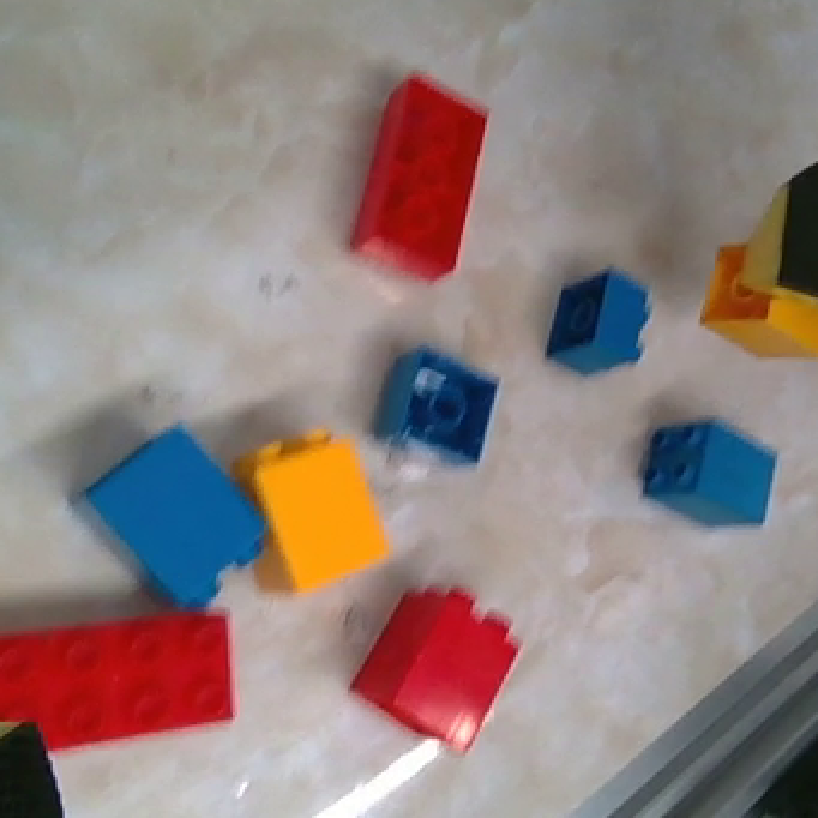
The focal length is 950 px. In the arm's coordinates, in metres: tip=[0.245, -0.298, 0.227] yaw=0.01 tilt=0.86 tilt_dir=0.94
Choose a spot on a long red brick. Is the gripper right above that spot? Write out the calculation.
Long red brick: at (104, 672)
Spot straight below the gripper: (101, 676)
Offset right in the picture: about 0.001 m
Offset up in the picture: about 0.001 m
Picture right, in the arm's axes = (cos(yaw), sin(yaw)) = (cos(0.01), sin(0.01)) = (1.000, 0.010)
Picture up, in the arm's axes = (-sin(yaw), cos(yaw)) = (-0.010, 1.000)
Move = offset right * picture right + offset up * picture up = 0.001 * (1.000, 0.010) + 0.001 * (-0.010, 1.000) = (0.001, 0.001) m
New position = tip + move = (0.245, -0.298) + (0.001, 0.001) = (0.246, -0.297) m
Distance to move = sqrt(0.001^2 + 0.001^2) = 0.001 m
Lined up (within 0.02 m)? 0.001 < 0.02, so yes
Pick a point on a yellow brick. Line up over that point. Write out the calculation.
Yellow brick: at (313, 512)
Spot straight below the gripper: (101, 676)
Offset right in the picture: about 0.051 m
Offset up in the picture: about 0.045 m
Picture right, in the arm's axes = (cos(yaw), sin(yaw)) = (cos(0.01), sin(0.01)) = (1.000, 0.010)
Picture up, in the arm's axes = (-sin(yaw), cos(yaw)) = (-0.010, 1.000)
Move = offset right * picture right + offset up * picture up = 0.051 * (1.000, 0.010) + 0.045 * (-0.010, 1.000) = (0.051, 0.046) m
New position = tip + move = (0.245, -0.298) + (0.051, 0.046) = (0.296, -0.252) m
Distance to move = sqrt(0.051^2 + 0.046^2) = 0.069 m
Lined up before moving (within 0.02 m)? 0.069 >= 0.02, so no
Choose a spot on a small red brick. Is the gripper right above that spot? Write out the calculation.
Small red brick: at (435, 665)
Spot straight below the gripper: (101, 676)
Offset right in the picture: about 0.093 m
Offset up in the picture: about 0.002 m
Picture right, in the arm's axes = (cos(yaw), sin(yaw)) = (cos(0.01), sin(0.01)) = (1.000, 0.010)
Picture up, in the arm's axes = (-sin(yaw), cos(yaw)) = (-0.010, 1.000)
Move = offset right * picture right + offset up * picture up = 0.093 * (1.000, 0.010) + 0.002 * (-0.010, 1.000) = (0.093, 0.003) m
New position = tip + move = (0.245, -0.298) + (0.093, 0.003) = (0.338, -0.295) m
Distance to move = sqrt(0.093^2 + 0.003^2) = 0.093 m
Lined up (within 0.02 m)? 0.093 >= 0.02, so no
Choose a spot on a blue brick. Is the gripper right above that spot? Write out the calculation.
Blue brick: at (176, 512)
Spot straight below the gripper: (101, 676)
Offset right in the picture: about 0.012 m
Offset up in the picture: about 0.043 m
Picture right, in the arm's axes = (cos(yaw), sin(yaw)) = (cos(0.01), sin(0.01)) = (1.000, 0.010)
Picture up, in the arm's axes = (-sin(yaw), cos(yaw)) = (-0.010, 1.000)
Move = offset right * picture right + offset up * picture up = 0.012 * (1.000, 0.010) + 0.043 * (-0.010, 1.000) = (0.012, 0.043) m
New position = tip + move = (0.245, -0.298) + (0.012, 0.043) = (0.257, -0.255) m
Distance to move = sqrt(0.012^2 + 0.043^2) = 0.045 m
Lined up (within 0.02 m)? 0.045 >= 0.02, so no
